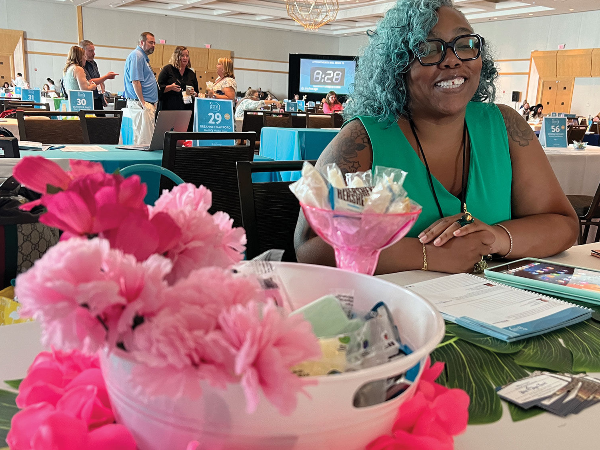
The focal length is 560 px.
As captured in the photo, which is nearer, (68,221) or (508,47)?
(68,221)

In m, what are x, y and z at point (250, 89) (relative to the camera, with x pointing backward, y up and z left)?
(-12.17, 2.94, 1.07)

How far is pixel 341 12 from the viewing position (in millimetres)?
17528

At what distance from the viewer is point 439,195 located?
5.03 ft

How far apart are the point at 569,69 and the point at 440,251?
1721cm

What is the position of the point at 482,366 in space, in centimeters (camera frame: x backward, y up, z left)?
(-72, -18, -24)

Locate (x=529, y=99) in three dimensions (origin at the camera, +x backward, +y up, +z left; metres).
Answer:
(-17.59, 4.00, -7.34)

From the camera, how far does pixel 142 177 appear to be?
2516 millimetres

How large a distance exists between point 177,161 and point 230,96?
506cm

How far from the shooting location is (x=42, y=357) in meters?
0.49

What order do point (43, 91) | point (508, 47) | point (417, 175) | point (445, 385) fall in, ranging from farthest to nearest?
1. point (508, 47)
2. point (43, 91)
3. point (417, 175)
4. point (445, 385)

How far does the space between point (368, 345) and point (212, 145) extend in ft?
7.99

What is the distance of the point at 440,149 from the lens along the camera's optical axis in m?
1.63

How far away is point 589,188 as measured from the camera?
467 centimetres

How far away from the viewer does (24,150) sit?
3.16 metres

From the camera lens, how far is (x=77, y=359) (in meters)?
0.47

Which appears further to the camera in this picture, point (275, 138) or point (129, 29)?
point (129, 29)

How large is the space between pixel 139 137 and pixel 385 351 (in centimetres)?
498

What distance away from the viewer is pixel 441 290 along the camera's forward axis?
100cm

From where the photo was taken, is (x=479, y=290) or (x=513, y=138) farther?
(x=513, y=138)

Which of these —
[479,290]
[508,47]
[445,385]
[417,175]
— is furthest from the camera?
[508,47]

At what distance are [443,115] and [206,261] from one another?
1328 mm

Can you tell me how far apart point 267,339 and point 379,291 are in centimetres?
22
